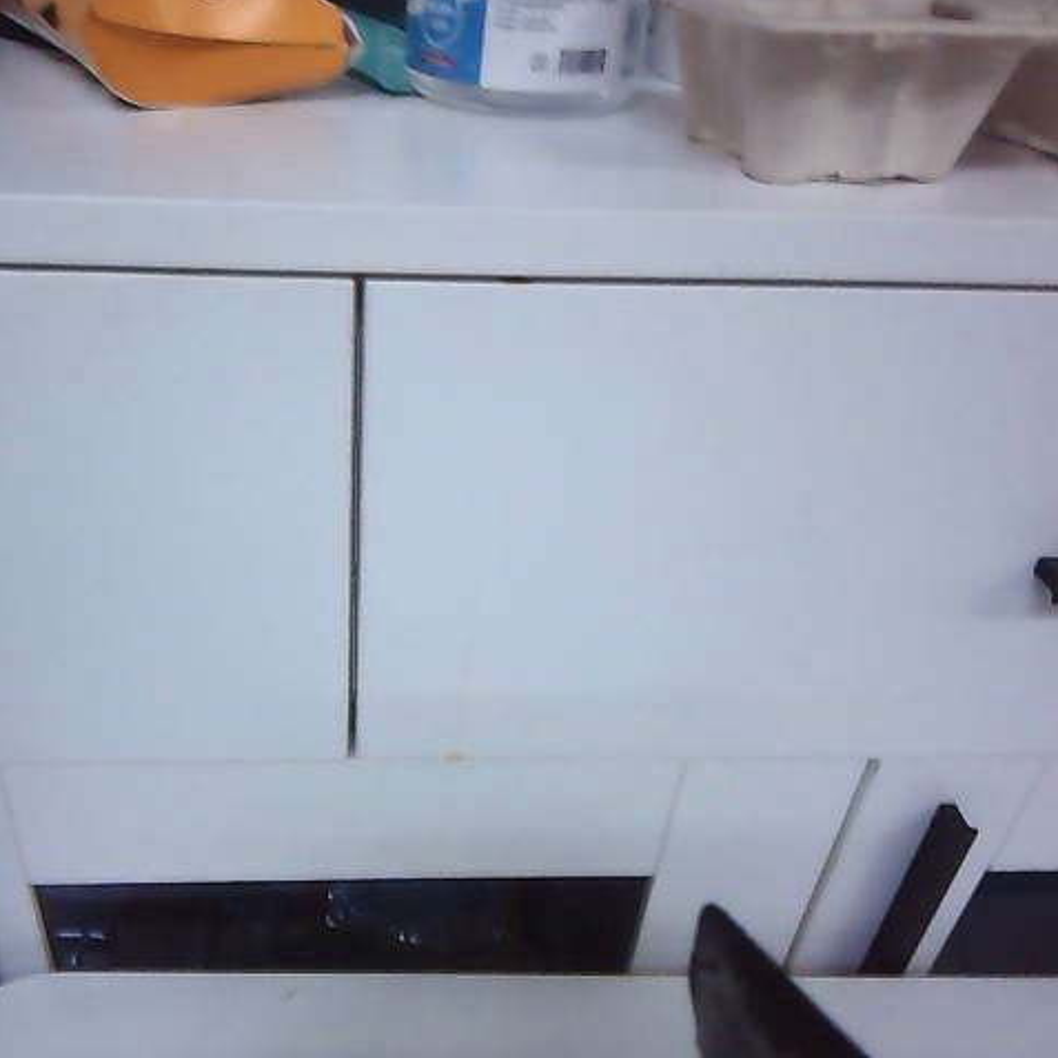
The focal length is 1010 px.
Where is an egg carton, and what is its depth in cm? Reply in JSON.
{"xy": [841, 80], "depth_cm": 26.8}
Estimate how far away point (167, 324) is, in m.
0.272
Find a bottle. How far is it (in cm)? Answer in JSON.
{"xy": [531, 45], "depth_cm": 32.7}
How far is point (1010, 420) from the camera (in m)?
0.300
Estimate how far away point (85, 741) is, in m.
0.360
